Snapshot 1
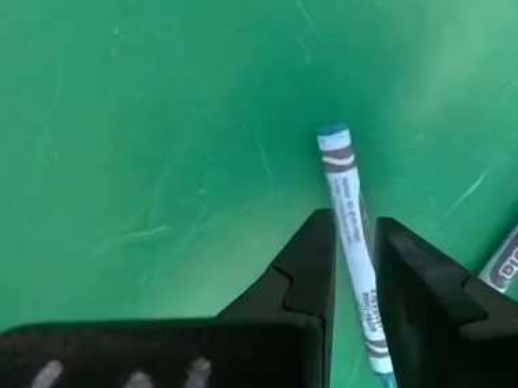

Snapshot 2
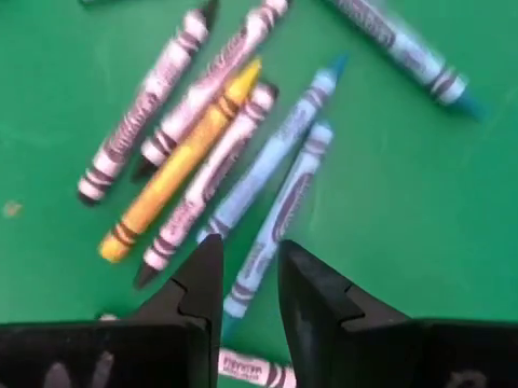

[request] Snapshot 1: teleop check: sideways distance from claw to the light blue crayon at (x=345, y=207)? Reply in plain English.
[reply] About 4 mm to the left.
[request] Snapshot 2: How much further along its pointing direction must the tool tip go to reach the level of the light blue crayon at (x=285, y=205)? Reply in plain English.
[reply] That'd be 24 mm.
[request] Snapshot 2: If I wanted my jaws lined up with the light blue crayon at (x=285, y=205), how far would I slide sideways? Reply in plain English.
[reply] Maybe 14 mm to the right.
